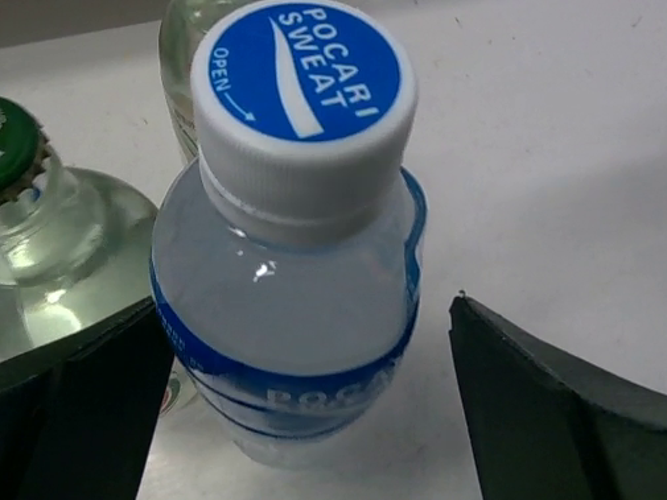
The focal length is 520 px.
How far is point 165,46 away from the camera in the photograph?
7.37 inches

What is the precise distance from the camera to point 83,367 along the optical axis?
9.4cm

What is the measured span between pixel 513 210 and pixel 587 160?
7.0 cm

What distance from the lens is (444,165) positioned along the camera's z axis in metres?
0.319

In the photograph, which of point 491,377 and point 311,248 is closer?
point 311,248

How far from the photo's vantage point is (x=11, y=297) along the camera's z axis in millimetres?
125

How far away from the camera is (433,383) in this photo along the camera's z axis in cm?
25.7

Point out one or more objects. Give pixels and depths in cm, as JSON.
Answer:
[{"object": "Pocari Sweat bottle", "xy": [297, 255], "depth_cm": 8.4}]

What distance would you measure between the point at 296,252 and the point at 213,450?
0.595 ft

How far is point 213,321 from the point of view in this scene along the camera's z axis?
0.095 metres

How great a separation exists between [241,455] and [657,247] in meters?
0.264

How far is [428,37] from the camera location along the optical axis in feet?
1.217

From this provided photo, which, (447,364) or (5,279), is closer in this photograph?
(5,279)

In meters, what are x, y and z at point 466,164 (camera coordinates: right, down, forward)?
(0.083, -0.053, 0.321)

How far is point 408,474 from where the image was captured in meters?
0.236

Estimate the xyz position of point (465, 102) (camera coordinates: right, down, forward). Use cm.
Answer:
(8.9, -9.9, 34.5)

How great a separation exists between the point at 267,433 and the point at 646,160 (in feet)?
1.056

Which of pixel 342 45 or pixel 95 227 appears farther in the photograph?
pixel 95 227
